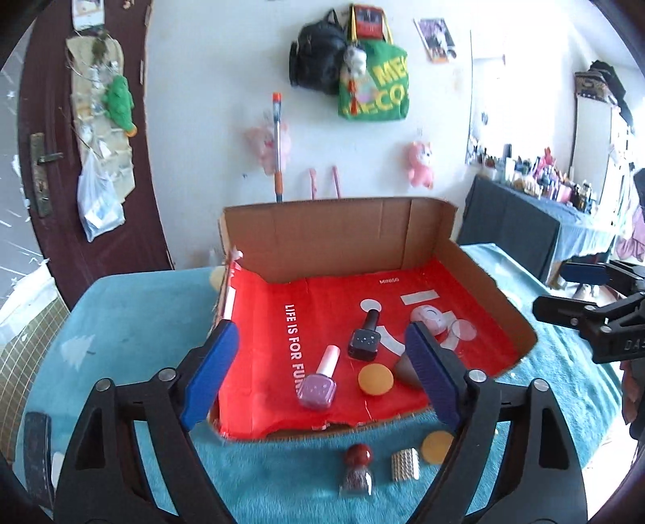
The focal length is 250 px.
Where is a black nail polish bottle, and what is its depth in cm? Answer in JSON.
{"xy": [365, 341], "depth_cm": 27.1}
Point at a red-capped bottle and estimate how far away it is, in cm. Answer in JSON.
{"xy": [358, 470], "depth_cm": 14.9}
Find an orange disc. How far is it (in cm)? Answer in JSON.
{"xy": [437, 446], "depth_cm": 16.2}
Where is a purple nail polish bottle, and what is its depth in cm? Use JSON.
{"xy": [321, 381], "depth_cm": 22.9}
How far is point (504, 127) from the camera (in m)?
1.074
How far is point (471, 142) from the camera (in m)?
1.127
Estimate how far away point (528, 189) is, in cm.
98.3
